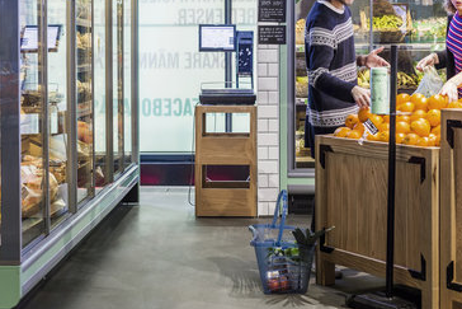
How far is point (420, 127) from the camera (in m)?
3.930
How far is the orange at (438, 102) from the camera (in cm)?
412.1
